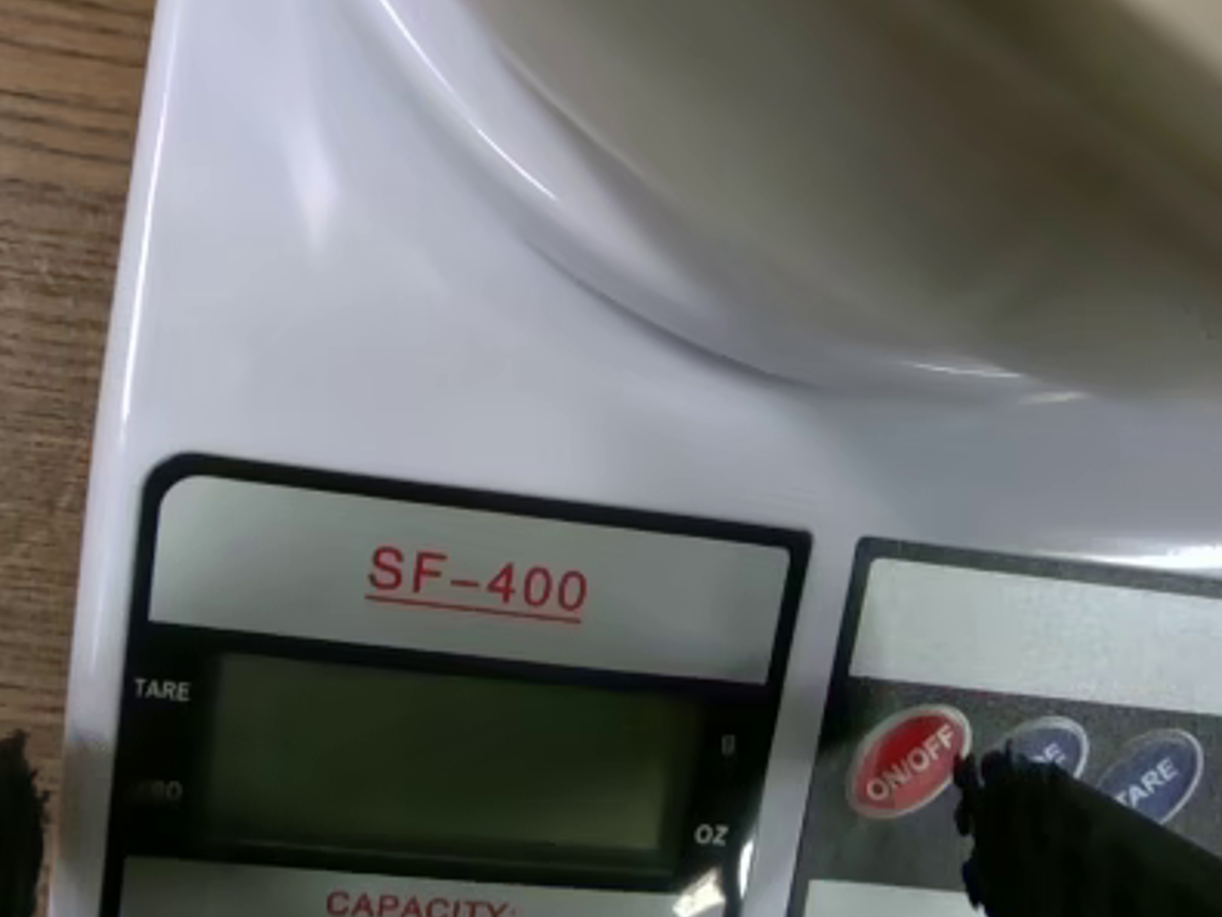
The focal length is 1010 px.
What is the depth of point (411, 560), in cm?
10.1
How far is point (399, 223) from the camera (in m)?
0.099
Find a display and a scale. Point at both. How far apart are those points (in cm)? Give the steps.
Display: at (378, 761), depth ≈ 10.3 cm
Scale: at (575, 606), depth ≈ 10.3 cm
Offset in the image plane ≈ 2.6 cm
Depth offset = 10.3 - 10.3 = 0.0 cm
Straight-line distance = √(offset in the image plane² + depth offset²) = √(2.6² + 0.0²) = 2.6 cm
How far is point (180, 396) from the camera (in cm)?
9.7
